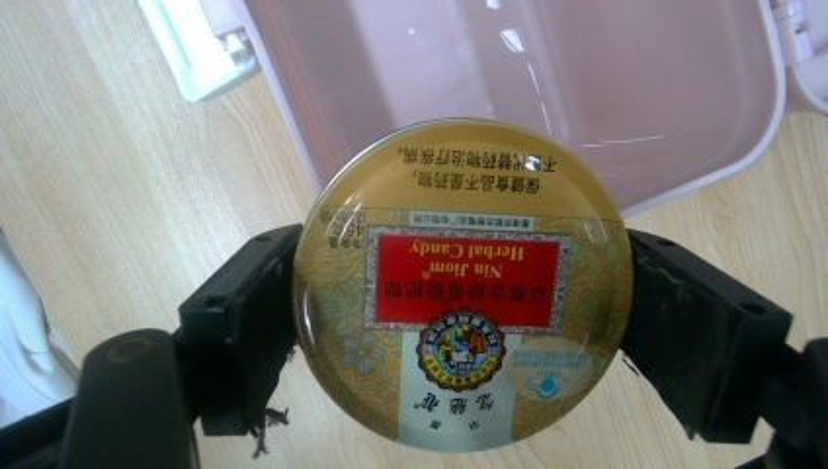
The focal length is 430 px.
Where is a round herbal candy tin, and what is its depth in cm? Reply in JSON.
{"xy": [463, 268], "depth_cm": 7.9}
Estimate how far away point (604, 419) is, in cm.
29.8
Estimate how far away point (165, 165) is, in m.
0.23
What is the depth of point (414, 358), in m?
0.08
